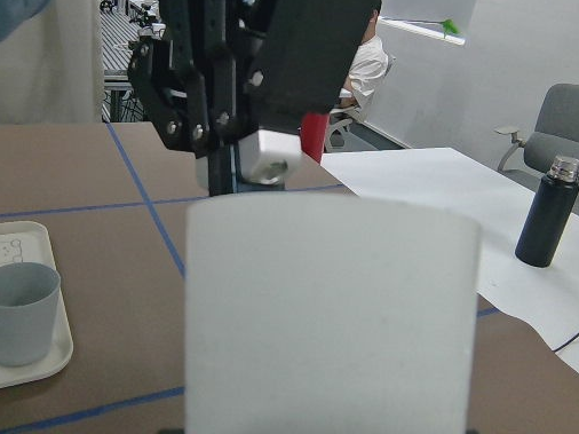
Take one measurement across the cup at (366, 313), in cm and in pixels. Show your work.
Actual span ≈ 7.2 cm
Endpoints: (185, 313), (476, 313)
Span in pixels = 476 − 185 = 291 px
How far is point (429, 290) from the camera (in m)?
0.117
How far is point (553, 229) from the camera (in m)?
1.055
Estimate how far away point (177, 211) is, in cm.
88.7
